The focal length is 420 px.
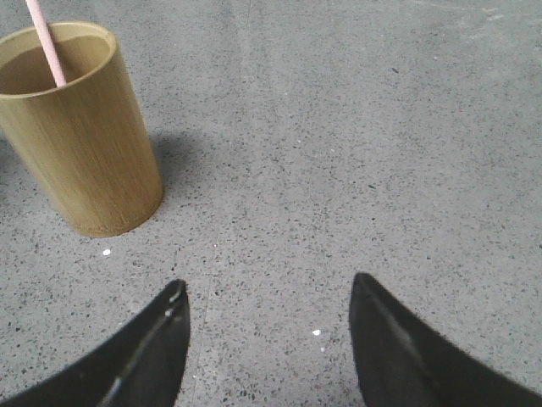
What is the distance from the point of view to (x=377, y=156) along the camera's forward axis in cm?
36.7

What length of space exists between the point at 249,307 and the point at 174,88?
0.263m

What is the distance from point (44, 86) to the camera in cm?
28.5

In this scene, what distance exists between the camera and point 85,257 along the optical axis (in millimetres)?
304

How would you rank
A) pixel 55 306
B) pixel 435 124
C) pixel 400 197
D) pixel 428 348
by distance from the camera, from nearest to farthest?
pixel 428 348
pixel 55 306
pixel 400 197
pixel 435 124

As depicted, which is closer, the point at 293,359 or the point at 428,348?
the point at 428,348

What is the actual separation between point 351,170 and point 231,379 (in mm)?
193

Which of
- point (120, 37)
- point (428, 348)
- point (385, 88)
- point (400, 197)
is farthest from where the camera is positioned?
point (120, 37)

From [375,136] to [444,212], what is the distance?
0.098 meters

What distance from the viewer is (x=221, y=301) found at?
280 mm

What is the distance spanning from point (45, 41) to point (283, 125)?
20.7 centimetres

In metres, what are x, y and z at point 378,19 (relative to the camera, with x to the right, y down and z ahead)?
(0.138, -0.219, 0.527)

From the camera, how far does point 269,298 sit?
0.281m

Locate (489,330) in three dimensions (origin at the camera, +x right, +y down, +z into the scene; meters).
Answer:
(0.138, 0.085, 0.263)

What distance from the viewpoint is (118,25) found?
0.531m

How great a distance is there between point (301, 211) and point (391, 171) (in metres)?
0.088

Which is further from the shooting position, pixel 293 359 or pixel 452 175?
pixel 452 175

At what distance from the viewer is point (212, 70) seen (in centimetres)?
46.1

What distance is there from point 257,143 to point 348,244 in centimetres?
13.1

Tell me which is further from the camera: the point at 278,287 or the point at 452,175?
the point at 452,175

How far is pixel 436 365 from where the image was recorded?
0.071m

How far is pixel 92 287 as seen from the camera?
0.289m

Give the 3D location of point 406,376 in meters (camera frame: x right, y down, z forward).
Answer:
(0.024, 0.032, 0.073)
